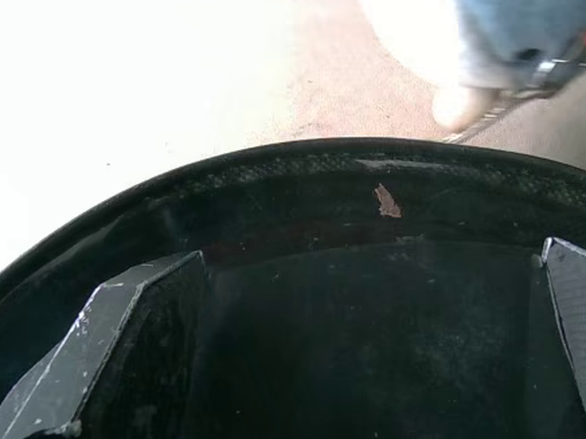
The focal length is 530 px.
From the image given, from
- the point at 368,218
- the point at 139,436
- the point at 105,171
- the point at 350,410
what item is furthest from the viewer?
the point at 105,171

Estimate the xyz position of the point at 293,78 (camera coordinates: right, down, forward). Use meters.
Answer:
(0.000, -0.039, 0.149)

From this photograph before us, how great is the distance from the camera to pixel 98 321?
0.222 feet

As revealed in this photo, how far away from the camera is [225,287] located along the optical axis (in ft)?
0.356

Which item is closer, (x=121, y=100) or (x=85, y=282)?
(x=85, y=282)

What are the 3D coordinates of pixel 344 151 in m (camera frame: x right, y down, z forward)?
(0.011, -0.014, 0.112)

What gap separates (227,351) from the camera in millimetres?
101

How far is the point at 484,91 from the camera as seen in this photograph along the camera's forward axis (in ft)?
0.325

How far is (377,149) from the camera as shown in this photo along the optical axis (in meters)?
0.111

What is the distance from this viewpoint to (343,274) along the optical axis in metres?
0.106

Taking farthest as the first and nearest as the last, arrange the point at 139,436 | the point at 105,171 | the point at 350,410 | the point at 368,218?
the point at 105,171 → the point at 368,218 → the point at 350,410 → the point at 139,436

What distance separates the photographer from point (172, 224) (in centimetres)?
11.3

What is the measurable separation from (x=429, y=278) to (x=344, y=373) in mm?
25

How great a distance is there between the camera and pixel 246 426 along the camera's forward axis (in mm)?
92

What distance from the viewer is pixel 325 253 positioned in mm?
109

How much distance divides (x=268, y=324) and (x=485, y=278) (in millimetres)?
43

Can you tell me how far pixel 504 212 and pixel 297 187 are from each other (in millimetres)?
43

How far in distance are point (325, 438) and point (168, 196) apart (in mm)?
58

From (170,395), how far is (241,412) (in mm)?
18

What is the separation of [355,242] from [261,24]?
88mm

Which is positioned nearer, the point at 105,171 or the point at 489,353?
the point at 489,353

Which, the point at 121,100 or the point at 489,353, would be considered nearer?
the point at 489,353

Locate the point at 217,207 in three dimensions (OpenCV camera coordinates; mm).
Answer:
(-16, -2, 114)
